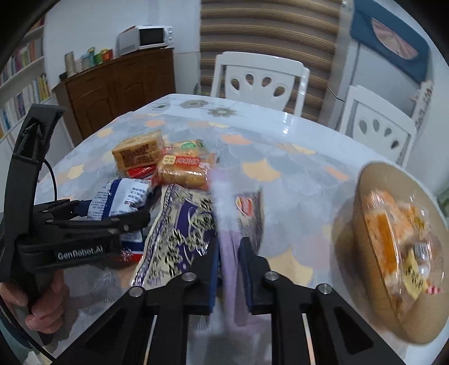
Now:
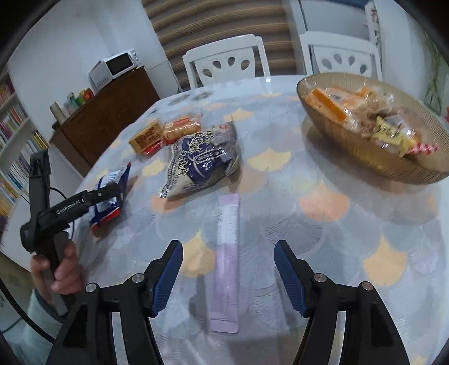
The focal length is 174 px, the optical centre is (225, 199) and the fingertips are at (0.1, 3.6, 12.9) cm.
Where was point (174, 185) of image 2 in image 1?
[155, 282]
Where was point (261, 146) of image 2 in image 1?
[281, 245]
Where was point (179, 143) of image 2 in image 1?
[176, 205]
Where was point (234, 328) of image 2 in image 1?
out of view
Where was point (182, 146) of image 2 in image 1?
[179, 216]
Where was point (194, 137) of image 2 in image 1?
[200, 207]
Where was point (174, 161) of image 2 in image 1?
[160, 229]
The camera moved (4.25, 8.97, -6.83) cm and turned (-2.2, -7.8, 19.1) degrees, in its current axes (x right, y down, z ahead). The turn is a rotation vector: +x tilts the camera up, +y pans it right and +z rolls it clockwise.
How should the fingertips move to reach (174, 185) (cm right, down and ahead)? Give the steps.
In image 1: (155, 282)
Lens distortion: too large to triangulate
Depth by eye ≈ 19.7 cm
Right of the camera ≈ -5.9 cm
Down from the camera ≈ -1.7 cm
Offset = (right, down, depth) - fingertips = (-5.9, -1.7, 19.7) - (0.1, 3.6, 12.9) = (-6.0, -5.3, 6.8) cm
If I closed now, would that point be between the fingertips? no
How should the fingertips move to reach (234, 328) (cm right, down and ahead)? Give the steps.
In image 1: out of view, so can't triangulate
Depth by eye ≈ 11.3 cm
Right of the camera ≈ 0.7 cm
Down from the camera ≈ 10.5 cm
Offset = (right, down, depth) - fingertips = (0.7, 10.5, 11.3) - (0.1, 3.6, 12.9) = (0.6, 6.9, -1.6) cm
If I closed now, would that point be between the fingertips? no
